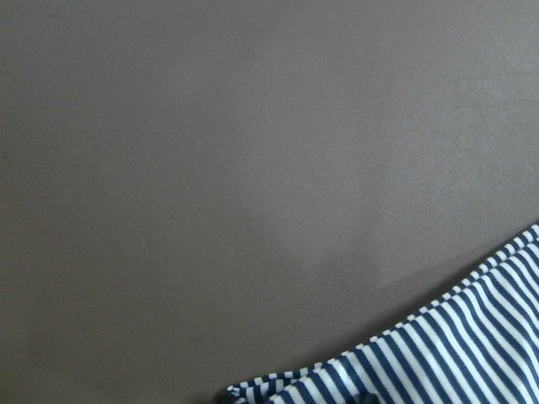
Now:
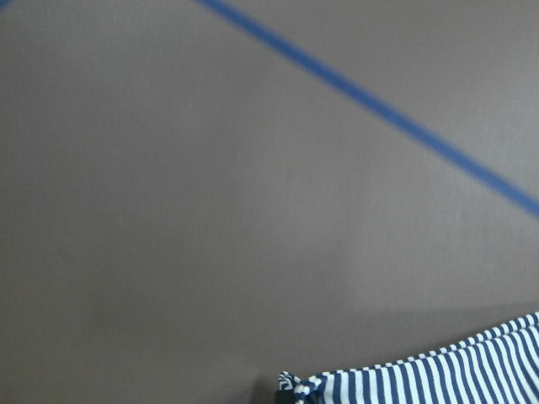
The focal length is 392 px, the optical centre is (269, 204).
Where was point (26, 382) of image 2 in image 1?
[20, 141]
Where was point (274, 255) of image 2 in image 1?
[291, 23]
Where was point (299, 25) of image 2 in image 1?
out of view
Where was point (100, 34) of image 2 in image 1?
out of view
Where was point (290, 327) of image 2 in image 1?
[310, 96]
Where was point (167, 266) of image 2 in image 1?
[171, 29]
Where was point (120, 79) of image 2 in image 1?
out of view
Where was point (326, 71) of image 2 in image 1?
out of view
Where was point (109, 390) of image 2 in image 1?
[114, 151]
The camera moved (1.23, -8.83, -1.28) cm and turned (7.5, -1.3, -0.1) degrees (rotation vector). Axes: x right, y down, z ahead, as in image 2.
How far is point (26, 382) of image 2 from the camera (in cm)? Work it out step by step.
In image 1: (20, 141)
Lens distortion: small
Without the rotation = (20, 141) rotated by (-7.5, 1.3, 0.1) degrees = (35, 193)
Parallax in y = 193 - 382 = -189 px
Pixels from centre = 193 - 204 = -11 px
Depth = (focal length * move down - pixels from centre * move ahead) / parallax = (392 * (-8.83) - (-11) * (-1.28)) / (-189) = (-3461.36 - 14.08) / (-189) = -3475.44 / (-189) = 18.4 cm
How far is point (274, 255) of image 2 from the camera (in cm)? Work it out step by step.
In image 1: (291, 23)
Lens distortion: small
Without the rotation = (291, 23) rotated by (-7.5, 1.3, 0.1) degrees = (299, 82)
Parallax in y = 82 - 255 = -173 px
Pixels from centre = 82 - 204 = -122 px
Depth = (focal length * move down - pixels from centre * move ahead) / parallax = (392 * (-8.83) - (-122) * (-1.28)) / (-173) = (-3461.36 - 156.16) / (-173) = -3617.52 / (-173) = 20.9 cm
